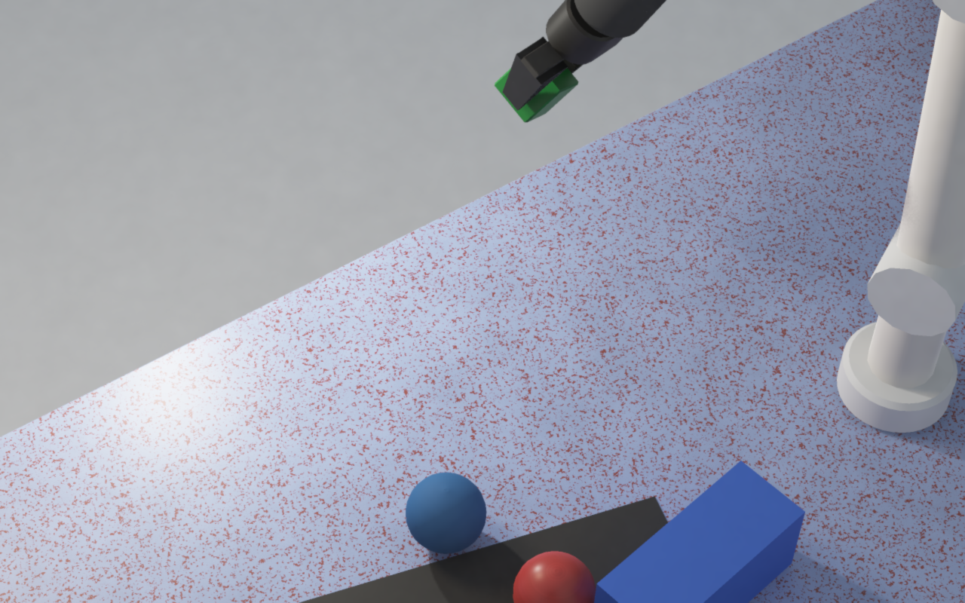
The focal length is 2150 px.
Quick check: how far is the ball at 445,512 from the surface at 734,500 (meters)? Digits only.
0.2
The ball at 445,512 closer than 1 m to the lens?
no
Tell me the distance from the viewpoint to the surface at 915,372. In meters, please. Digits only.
1.6
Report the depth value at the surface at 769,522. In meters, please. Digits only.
1.5
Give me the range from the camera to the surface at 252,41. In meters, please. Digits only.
2.7
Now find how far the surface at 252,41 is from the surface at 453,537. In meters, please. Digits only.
1.3
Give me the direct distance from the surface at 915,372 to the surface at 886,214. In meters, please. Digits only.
0.2
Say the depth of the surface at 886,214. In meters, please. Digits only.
1.7
